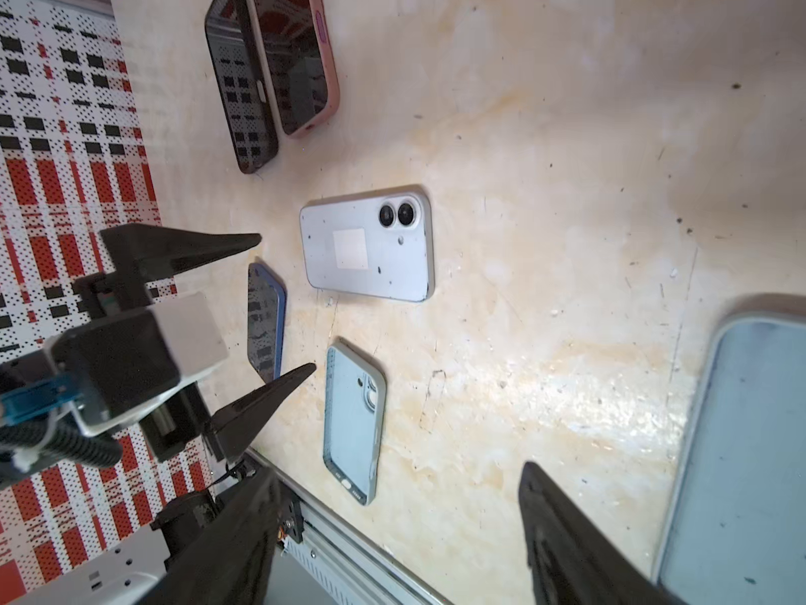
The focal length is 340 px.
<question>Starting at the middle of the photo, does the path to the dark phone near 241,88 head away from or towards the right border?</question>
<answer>away from</answer>
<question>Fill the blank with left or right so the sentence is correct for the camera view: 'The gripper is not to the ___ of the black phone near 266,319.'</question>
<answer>left</answer>
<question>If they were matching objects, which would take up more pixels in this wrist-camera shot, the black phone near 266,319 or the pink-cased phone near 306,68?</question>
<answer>the pink-cased phone</answer>
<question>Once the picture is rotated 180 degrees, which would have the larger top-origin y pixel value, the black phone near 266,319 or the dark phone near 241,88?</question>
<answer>the dark phone</answer>
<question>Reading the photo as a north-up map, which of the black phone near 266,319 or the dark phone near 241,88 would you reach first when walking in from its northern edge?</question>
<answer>the dark phone</answer>
